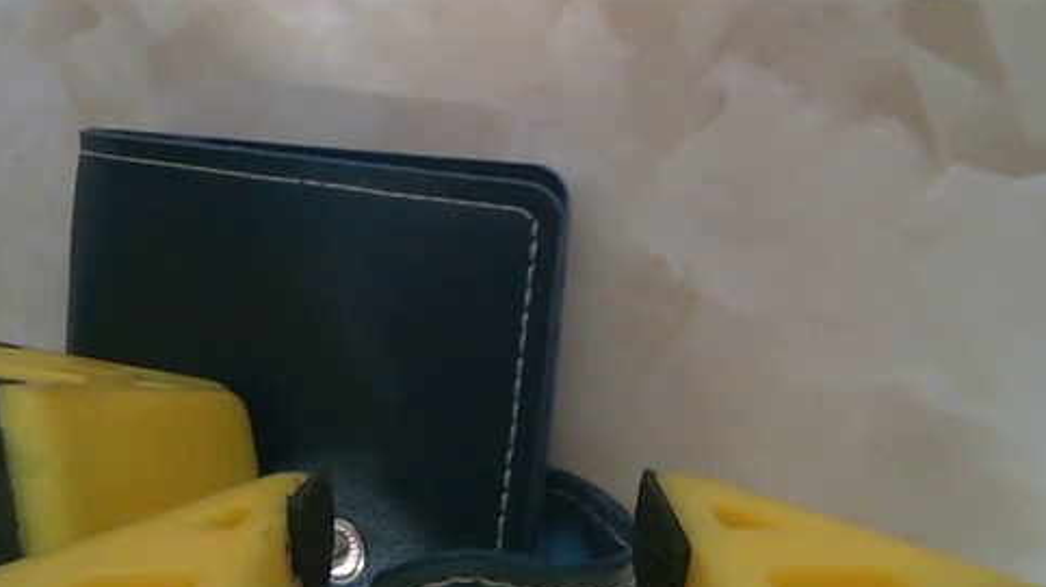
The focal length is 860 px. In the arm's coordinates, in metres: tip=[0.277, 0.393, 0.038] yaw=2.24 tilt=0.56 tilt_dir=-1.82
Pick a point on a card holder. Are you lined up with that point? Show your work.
Card holder: at (369, 293)
Spot straight below the gripper: (540, 452)
Offset right in the picture ≈ -0.024 m
Offset up in the picture ≈ 0.021 m
Picture right, in the arm's axes = (cos(yaw), sin(yaw)) = (cos(2.24), sin(2.24)) = (-0.620, 0.784)
Picture up, in the arm's axes = (-sin(yaw), cos(yaw)) = (-0.784, -0.620)
Move = offset right × picture right + offset up × picture up = -0.024 × (-0.620, 0.784) + 0.021 × (-0.784, -0.620) = (-0.002, -0.032) m
New position = tip + move = (0.277, 0.393) + (-0.002, -0.032) = (0.275, 0.361) m
Length of the move = √((-0.002)² + (-0.032)²) = 0.032 m
Lined up (within 0.02 m)? 0.032 ≥ 0.02, so no
